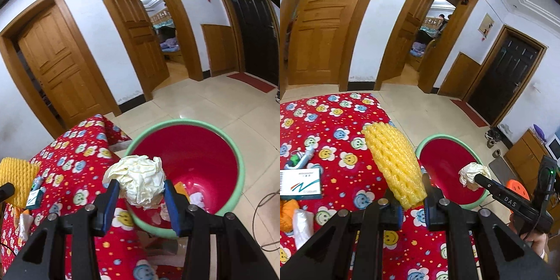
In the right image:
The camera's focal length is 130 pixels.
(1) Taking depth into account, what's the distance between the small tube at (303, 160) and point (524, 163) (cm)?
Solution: 207.9
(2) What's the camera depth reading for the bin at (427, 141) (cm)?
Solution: 37.9
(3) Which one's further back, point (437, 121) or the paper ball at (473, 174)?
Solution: point (437, 121)
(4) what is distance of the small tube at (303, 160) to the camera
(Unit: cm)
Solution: 16.2
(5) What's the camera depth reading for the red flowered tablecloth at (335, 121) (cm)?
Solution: 27.6
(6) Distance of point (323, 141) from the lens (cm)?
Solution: 22.4
